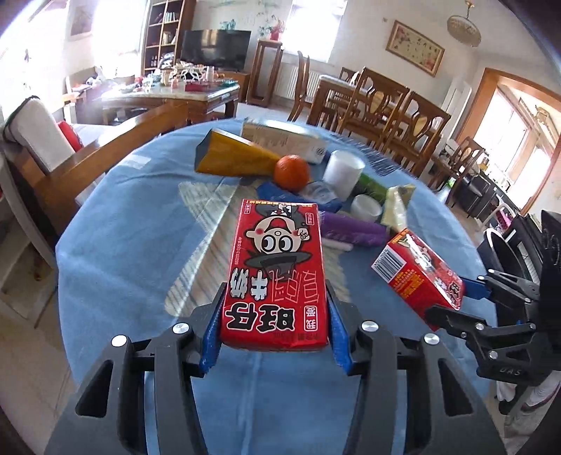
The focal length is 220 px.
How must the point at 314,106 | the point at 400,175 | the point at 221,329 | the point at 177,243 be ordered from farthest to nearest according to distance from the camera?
1. the point at 314,106
2. the point at 400,175
3. the point at 177,243
4. the point at 221,329

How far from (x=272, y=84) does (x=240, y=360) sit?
11.641ft

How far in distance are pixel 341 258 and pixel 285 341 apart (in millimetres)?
128

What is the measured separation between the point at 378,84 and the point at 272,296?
193.8 cm

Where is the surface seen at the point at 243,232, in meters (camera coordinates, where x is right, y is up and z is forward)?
(-0.018, 0.001, 0.119)

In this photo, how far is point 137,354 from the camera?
6.1 cm

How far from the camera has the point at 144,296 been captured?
0.421ft

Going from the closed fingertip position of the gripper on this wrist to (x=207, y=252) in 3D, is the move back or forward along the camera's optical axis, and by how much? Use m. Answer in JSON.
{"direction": "forward", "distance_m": 0.039}

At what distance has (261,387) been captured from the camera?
0.107 metres

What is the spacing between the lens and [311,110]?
191.3 cm

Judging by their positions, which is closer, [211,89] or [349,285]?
[349,285]

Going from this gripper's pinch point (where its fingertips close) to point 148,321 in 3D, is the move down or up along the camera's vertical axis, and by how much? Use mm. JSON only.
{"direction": "down", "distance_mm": 24}

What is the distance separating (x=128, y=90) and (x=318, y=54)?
2844mm

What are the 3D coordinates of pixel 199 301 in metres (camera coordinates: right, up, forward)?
(-0.054, -0.048, 0.140)

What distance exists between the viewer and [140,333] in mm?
108

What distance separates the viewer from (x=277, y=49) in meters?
2.282

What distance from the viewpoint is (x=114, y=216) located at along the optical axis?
0.164 m

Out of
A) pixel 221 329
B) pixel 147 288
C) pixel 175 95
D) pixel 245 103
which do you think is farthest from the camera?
pixel 245 103

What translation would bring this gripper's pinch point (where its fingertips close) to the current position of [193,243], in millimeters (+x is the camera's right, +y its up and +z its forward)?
(-70, 27, 42)

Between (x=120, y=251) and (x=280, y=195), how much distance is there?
16.1cm

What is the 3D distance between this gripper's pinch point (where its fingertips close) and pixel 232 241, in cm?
7.1

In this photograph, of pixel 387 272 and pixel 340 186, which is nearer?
pixel 387 272

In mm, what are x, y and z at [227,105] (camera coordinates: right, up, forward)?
(-537, 1423, 2056)

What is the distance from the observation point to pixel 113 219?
0.161m

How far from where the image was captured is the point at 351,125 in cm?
176.6

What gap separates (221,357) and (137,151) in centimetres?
27.3

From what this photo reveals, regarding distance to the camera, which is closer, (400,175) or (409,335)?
(409,335)
